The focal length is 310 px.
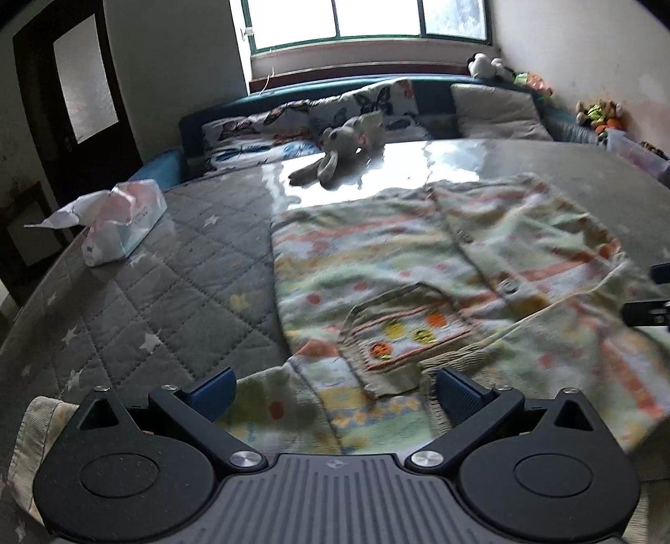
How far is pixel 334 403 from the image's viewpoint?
0.149 meters

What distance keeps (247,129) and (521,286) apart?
1.587m

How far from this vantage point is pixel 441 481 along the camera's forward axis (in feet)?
0.162

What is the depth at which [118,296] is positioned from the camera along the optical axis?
258 mm

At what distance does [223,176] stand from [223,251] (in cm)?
24.3

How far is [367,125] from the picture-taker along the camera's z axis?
1.503 ft

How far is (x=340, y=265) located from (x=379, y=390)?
115mm

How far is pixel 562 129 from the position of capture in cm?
135.5

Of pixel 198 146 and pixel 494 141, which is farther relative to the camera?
pixel 198 146

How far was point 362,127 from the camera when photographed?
442mm

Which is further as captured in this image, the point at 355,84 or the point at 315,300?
the point at 355,84

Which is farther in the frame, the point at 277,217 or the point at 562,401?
the point at 277,217

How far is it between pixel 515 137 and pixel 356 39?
1.439m

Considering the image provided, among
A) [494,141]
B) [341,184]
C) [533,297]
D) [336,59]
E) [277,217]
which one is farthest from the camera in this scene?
[336,59]

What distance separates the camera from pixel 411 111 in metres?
1.453

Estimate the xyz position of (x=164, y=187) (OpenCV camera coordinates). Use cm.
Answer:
(-77.8, -48.3, 118.6)

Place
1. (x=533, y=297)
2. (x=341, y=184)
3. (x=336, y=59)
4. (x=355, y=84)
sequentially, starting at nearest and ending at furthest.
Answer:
(x=533, y=297) < (x=341, y=184) < (x=355, y=84) < (x=336, y=59)

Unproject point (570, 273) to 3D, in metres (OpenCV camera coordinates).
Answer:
(0.191, -0.017, 0.203)

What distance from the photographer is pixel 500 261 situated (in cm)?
22.0

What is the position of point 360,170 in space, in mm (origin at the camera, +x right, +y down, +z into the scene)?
(31, -167, 397)

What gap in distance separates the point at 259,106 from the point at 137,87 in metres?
0.820

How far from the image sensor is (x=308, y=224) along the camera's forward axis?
28.9 cm

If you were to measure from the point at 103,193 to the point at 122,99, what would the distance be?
177.9cm
